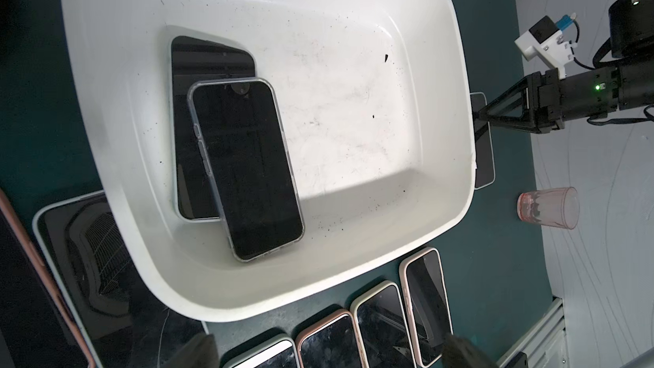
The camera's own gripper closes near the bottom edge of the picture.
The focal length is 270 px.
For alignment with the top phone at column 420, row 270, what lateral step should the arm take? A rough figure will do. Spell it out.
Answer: Right: twelve centimetres
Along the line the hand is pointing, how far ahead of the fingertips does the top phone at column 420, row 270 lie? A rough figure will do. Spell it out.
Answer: Twenty-three centimetres
